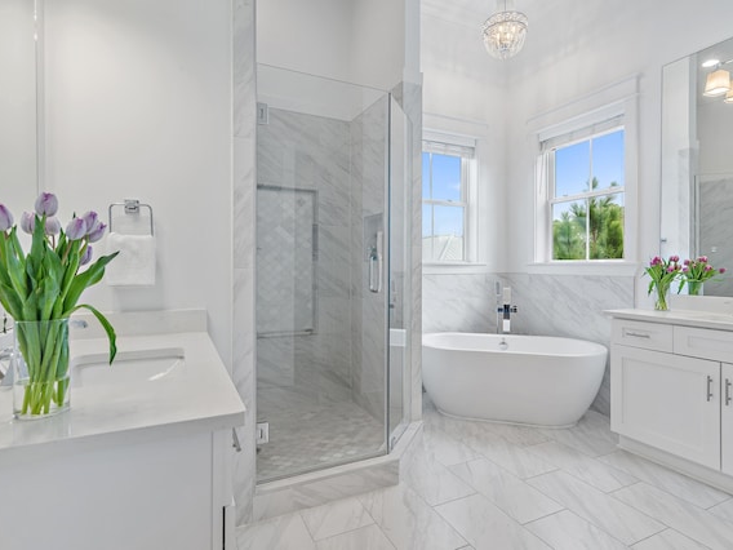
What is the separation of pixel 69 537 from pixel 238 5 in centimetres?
200

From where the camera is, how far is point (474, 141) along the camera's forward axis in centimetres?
396

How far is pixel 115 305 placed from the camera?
1763 mm

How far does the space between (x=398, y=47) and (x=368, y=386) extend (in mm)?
2239

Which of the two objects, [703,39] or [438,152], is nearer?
[703,39]

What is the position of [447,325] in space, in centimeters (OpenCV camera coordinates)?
(74, 47, 381)

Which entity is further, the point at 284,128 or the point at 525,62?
the point at 525,62

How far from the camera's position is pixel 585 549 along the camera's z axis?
5.38 feet

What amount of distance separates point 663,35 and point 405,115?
6.20 feet

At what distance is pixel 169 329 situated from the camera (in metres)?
1.81

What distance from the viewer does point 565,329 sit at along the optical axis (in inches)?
138

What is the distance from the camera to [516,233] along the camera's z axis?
4021mm

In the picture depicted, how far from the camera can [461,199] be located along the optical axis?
158 inches

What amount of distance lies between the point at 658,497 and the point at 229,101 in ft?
9.14

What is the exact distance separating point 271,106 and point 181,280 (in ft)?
3.64

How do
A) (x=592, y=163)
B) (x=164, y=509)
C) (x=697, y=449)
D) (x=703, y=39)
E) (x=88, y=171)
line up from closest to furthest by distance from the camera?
(x=164, y=509) → (x=88, y=171) → (x=697, y=449) → (x=703, y=39) → (x=592, y=163)

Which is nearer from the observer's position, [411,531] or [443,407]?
[411,531]

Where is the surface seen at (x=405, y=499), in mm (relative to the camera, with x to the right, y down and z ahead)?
(196, 1103, 2058)

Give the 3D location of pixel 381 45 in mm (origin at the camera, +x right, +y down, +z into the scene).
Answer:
(109, -1626, 2973)

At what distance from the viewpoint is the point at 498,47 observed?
2.77 meters

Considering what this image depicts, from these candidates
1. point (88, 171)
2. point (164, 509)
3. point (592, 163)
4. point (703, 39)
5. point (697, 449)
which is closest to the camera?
point (164, 509)

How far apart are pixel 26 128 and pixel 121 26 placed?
25.1 inches

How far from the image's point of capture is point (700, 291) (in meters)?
2.59
